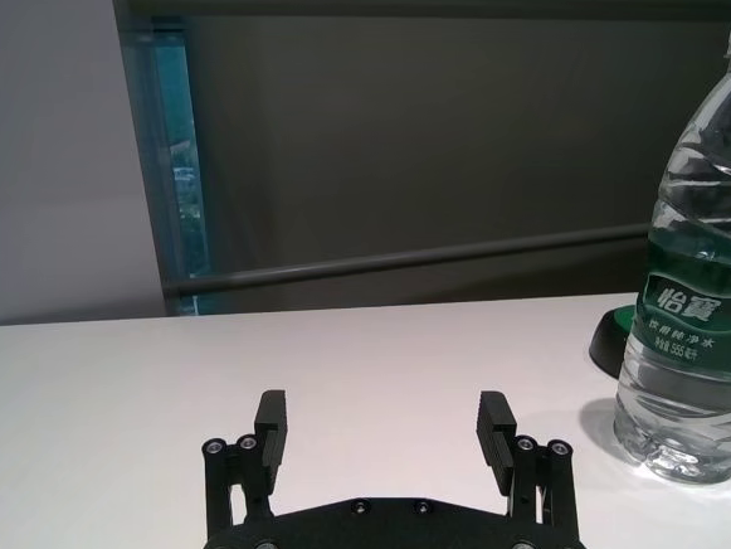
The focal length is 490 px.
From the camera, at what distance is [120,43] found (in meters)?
0.40

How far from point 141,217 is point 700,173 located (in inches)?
16.81

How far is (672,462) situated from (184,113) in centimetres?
77.2

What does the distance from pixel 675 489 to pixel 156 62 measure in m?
0.79

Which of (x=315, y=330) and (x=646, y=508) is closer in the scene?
(x=646, y=508)

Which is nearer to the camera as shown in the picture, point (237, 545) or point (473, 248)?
point (237, 545)

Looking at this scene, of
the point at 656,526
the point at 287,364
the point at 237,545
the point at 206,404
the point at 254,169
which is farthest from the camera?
the point at 254,169

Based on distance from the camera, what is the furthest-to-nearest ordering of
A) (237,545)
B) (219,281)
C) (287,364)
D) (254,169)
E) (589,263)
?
(589,263) > (254,169) > (219,281) > (287,364) > (237,545)

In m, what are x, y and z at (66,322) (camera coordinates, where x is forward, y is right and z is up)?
(0.454, -0.281, -0.045)

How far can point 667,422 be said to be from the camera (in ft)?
0.84

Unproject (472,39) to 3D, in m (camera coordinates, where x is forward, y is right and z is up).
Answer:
(0.831, 0.181, 0.397)

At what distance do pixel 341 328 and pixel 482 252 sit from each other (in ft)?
1.40

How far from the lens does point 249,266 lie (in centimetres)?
89.1

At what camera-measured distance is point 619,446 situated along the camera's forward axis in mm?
287

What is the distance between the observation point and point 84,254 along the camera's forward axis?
1.487 feet

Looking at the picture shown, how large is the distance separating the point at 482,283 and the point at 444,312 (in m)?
0.57

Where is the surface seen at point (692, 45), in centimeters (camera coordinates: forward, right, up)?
(91.8, 61.0, 42.6)

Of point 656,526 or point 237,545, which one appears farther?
point 656,526

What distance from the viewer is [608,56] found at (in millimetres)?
893

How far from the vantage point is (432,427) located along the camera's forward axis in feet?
1.01

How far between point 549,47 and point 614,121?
20.2 centimetres

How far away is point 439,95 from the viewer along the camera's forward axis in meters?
0.85

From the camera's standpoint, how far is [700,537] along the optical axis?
0.752ft
